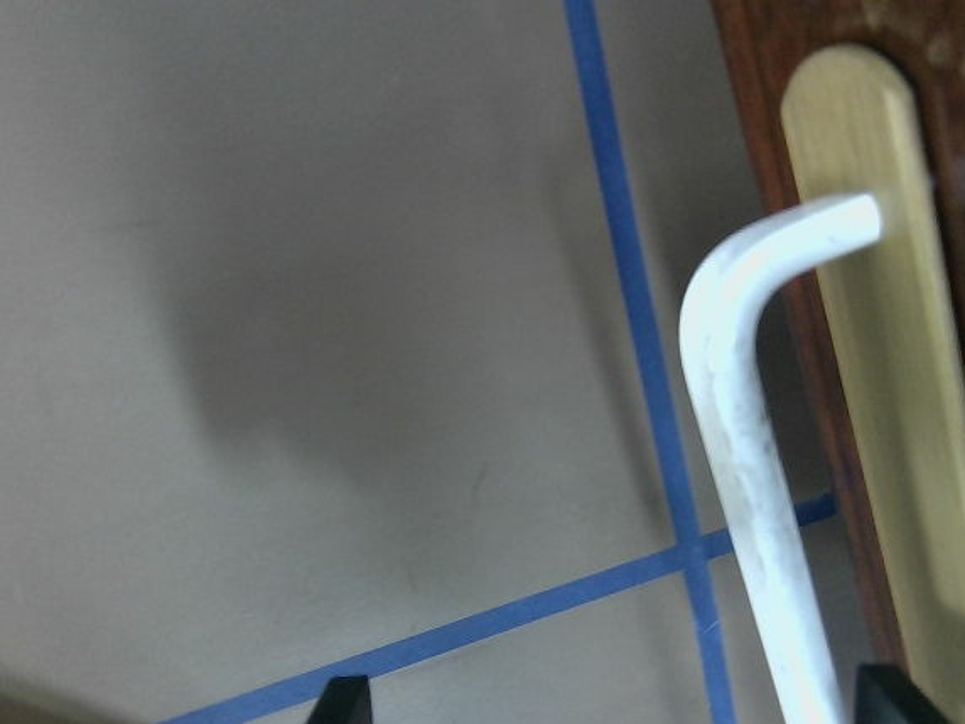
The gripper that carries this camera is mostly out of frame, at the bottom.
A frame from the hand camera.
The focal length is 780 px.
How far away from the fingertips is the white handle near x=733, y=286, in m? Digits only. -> 0.085
